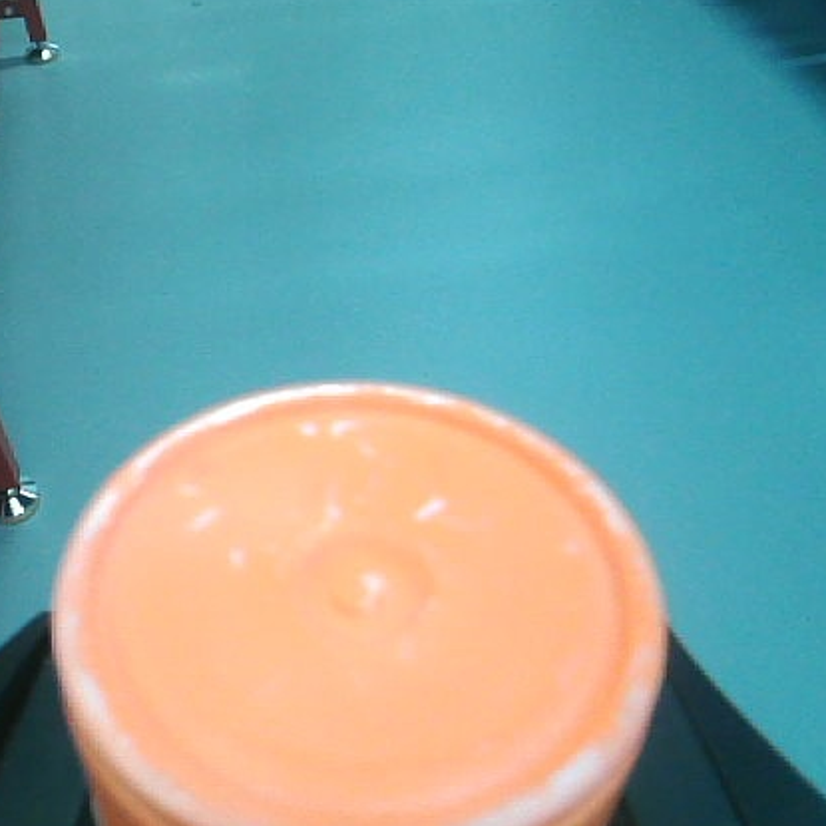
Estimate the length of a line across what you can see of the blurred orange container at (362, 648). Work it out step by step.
True span ≈ 5.3 cm
Opposite edges: (54, 648), (665, 648)
Span in pixels = 665 - 54 = 611 px
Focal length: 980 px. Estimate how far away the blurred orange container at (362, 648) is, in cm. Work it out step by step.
Distance from the camera = focal length · true span / span in pixels = 980 · 5.3 / 611 = 8.5 cm
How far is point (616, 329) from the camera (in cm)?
163.4
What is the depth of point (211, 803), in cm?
7.5
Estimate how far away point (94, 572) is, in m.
0.091
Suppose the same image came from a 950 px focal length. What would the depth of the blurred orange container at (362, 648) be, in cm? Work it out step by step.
Distance from the camera = focal length · true span / span in pixels = 950 · 5.3 / 611 = 8.2 cm
